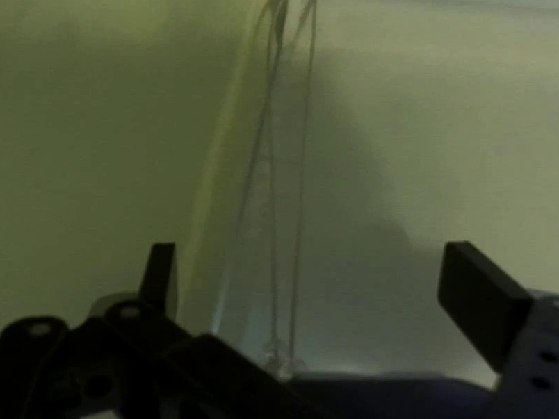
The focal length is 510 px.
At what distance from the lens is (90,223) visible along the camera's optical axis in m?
0.186

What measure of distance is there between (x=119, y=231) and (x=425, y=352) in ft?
0.373

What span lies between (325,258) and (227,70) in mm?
90

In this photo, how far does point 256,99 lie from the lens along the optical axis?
0.208 meters

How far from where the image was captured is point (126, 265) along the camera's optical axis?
18.0cm

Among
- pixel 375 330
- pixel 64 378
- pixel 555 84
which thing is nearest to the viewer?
pixel 64 378

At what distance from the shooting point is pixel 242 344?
0.558 feet

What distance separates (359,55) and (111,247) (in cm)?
12.8

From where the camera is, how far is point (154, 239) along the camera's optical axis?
0.604ft

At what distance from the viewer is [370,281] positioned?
0.181 metres

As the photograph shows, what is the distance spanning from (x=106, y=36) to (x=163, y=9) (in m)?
0.029

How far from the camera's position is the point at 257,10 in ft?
0.744

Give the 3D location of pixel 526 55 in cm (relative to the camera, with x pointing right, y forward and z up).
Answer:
(9.9, 22.0, 6.3)

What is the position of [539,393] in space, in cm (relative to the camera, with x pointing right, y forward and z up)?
(4.1, 8.8, -2.9)

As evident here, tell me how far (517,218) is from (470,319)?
0.057 m

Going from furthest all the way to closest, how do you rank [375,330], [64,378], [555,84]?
[555,84]
[375,330]
[64,378]

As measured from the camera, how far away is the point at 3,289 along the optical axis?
176mm

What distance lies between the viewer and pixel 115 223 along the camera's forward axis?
0.186m

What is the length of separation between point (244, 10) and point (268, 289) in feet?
0.418

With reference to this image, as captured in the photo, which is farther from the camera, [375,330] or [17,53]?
[17,53]

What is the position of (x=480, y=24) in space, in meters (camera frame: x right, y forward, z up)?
(0.083, 0.223, 0.078)

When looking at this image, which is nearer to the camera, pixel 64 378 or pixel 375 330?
pixel 64 378
